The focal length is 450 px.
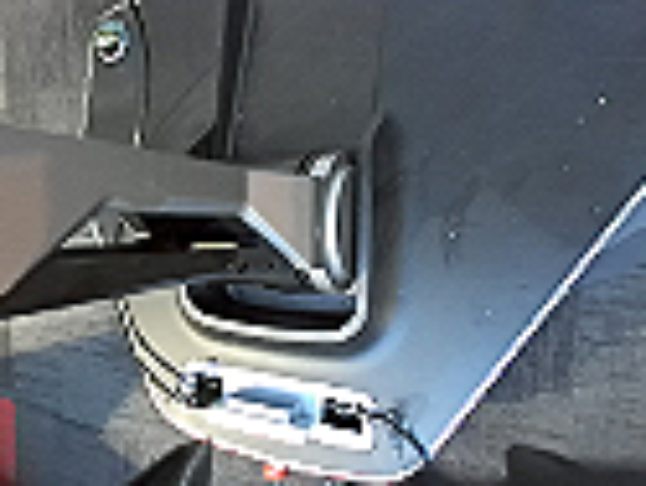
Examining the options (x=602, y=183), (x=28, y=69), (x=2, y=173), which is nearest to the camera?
(x=2, y=173)

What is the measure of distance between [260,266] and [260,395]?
206mm

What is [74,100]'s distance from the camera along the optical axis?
38.90 inches

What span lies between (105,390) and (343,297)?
637 mm

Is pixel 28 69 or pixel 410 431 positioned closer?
pixel 410 431

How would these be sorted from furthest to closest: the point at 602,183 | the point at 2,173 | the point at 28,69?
the point at 28,69 → the point at 602,183 → the point at 2,173

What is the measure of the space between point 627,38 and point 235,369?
0.47m

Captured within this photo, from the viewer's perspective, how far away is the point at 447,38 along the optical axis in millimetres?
436

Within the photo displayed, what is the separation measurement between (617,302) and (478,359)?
36.4 cm

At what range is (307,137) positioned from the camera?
50.7 cm

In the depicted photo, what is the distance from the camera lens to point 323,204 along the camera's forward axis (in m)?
0.37

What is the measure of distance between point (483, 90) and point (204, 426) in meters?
0.44

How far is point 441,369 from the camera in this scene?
415 millimetres

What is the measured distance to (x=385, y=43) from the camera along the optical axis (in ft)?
1.50

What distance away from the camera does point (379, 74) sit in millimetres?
456

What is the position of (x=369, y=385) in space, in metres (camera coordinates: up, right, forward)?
(-0.136, 0.044, 0.436)

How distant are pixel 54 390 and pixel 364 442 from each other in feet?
2.61

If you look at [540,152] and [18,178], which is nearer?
[18,178]

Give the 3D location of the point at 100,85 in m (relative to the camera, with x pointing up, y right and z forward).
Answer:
(0.220, -0.309, 0.603)

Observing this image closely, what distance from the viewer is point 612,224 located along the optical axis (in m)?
0.38

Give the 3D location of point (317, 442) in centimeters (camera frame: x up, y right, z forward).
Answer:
(-19.7, -0.6, 44.6)

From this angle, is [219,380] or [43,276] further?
[219,380]

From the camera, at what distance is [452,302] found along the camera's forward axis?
1.361 feet
